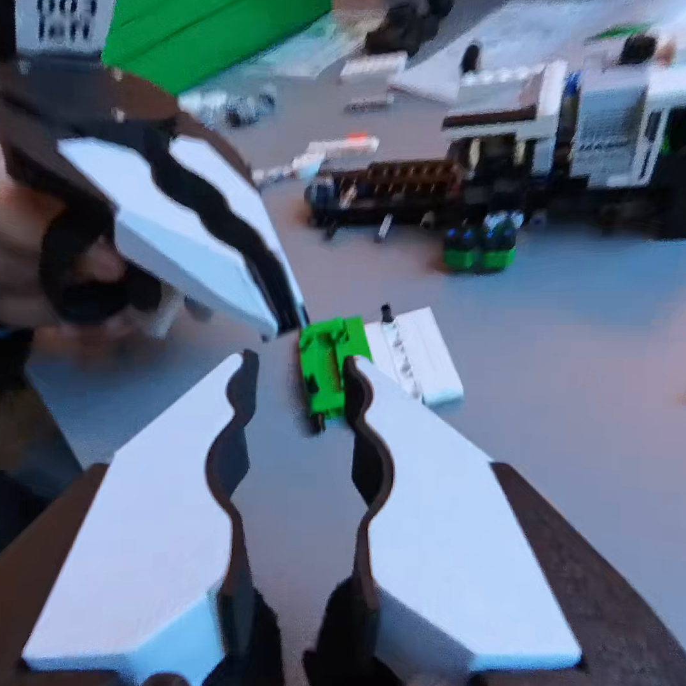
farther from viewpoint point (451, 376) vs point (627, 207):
point (627, 207)
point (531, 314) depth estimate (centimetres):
24
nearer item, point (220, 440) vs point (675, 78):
point (220, 440)
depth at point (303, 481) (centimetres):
20
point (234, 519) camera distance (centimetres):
8
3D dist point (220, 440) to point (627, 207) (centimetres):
25
